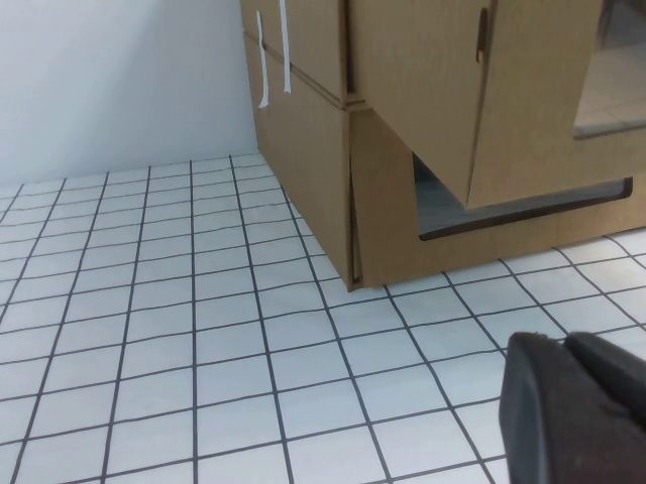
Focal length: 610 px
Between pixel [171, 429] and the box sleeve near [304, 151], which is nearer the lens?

pixel [171, 429]

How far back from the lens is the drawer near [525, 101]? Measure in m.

0.245 m

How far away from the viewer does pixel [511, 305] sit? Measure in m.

0.429 m

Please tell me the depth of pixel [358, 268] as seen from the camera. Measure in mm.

452 mm

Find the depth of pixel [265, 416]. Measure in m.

0.348 m

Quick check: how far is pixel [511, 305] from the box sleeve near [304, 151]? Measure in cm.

20.3 cm

